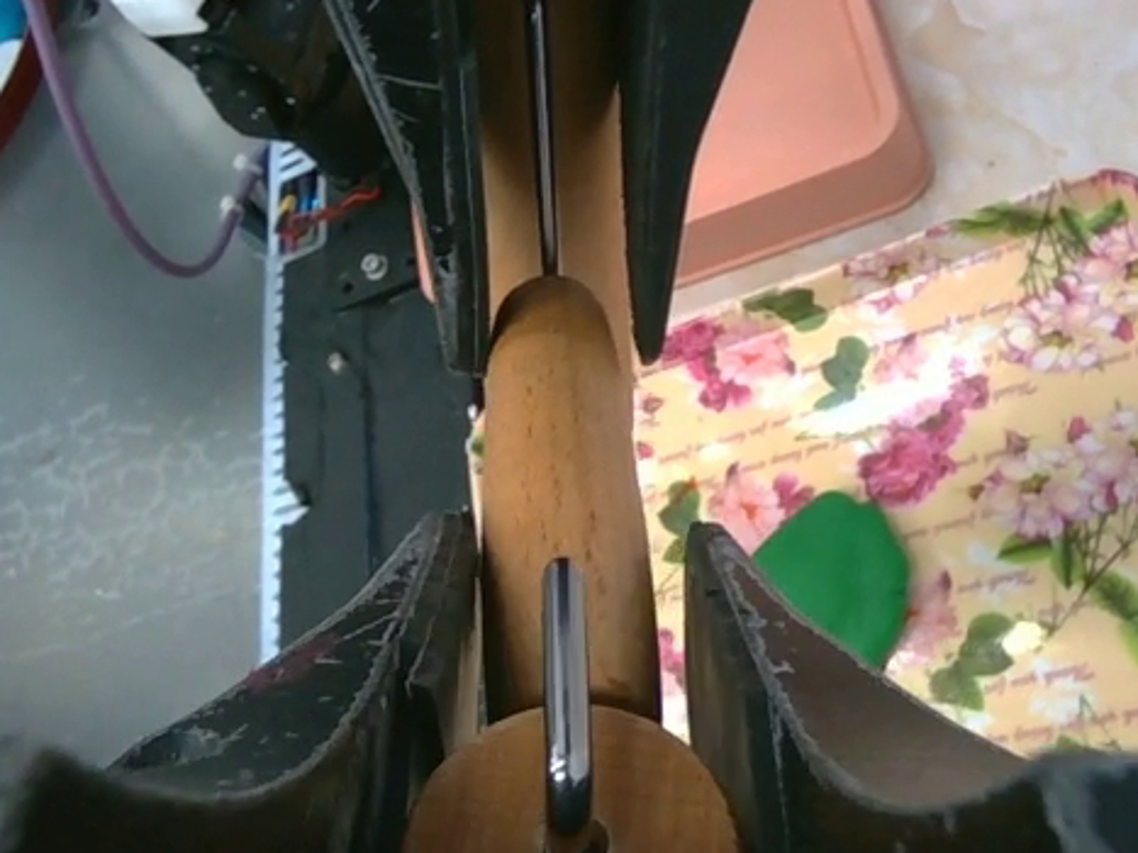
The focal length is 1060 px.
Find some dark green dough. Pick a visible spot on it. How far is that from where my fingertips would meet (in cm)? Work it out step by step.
Where the fingertips would meet: at (586, 545), depth ≈ 14.9 cm
Dark green dough: at (832, 556), depth ≈ 38.7 cm
Forward = object depth - fingertip depth = 38.7 - 14.9 = 23.8 cm
Right of the fingertips ≈ 8.4 cm
Down from the fingertips ≈ 3.7 cm
Distance = √(forward² + right² + down²) = √(23.8² + 8.4² + 3.7²) = 25.5 cm
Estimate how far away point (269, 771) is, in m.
0.068
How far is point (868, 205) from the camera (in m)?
0.436
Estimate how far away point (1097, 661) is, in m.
0.346
